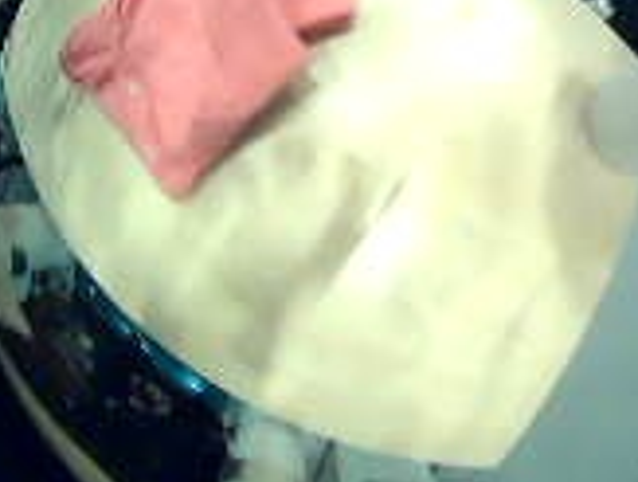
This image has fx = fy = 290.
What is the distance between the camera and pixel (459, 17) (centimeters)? 26.4 cm.
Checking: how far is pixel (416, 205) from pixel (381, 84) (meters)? 0.147 m.
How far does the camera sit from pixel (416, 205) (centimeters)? 33.0 cm.
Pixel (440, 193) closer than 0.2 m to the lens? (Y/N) N.
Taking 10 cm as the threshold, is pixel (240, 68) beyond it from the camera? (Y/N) Y.
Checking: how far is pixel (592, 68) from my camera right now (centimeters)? 24.2 cm.
